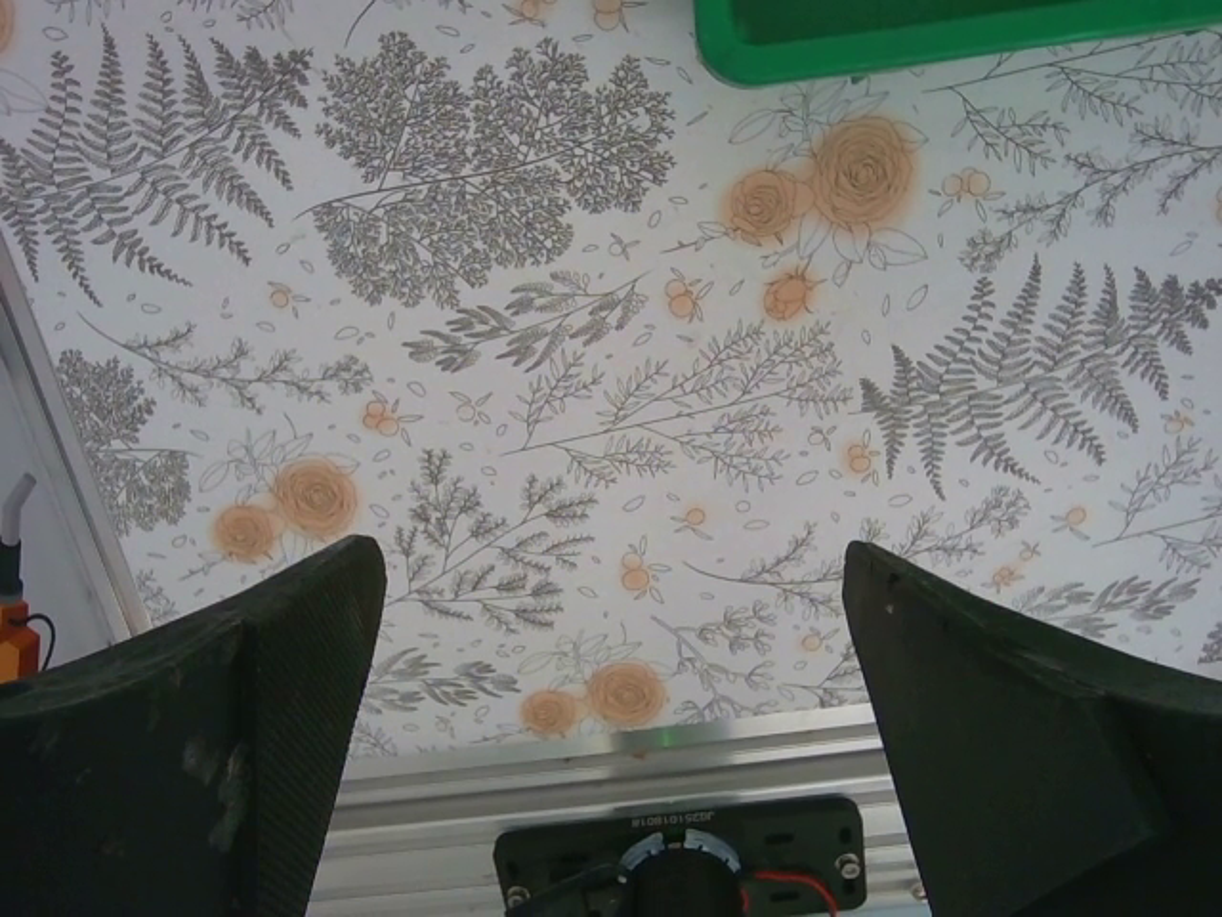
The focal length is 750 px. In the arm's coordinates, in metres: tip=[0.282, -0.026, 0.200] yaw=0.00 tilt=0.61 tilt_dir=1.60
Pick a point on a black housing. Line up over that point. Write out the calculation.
Black housing: pixel (669, 841)
Spot straight below the gripper: (623, 391)
Error right in the image ≈ 0.025 m
Error up in the image ≈ -0.244 m
Image right, in the arm's axes = (cos(yaw), sin(yaw)) = (cos(0.00), sin(0.00)) = (1.000, 0.000)
Image up, in the arm's axes = (-sin(yaw), cos(yaw)) = (0.000, 1.000)
Move = error right × image right + error up × image up = 0.025 × (1.000, 0.000) + (-0.244) × (0.000, 1.000) = (0.025, -0.244) m
Target = tip + move = (0.282, -0.026) + (0.025, -0.244) = (0.307, -0.270) m
Length of the move = √(0.025² + (-0.244)²) = 0.245 m
Lined up to begin with (within 0.02 m)? 0.245 ≥ 0.02, so no
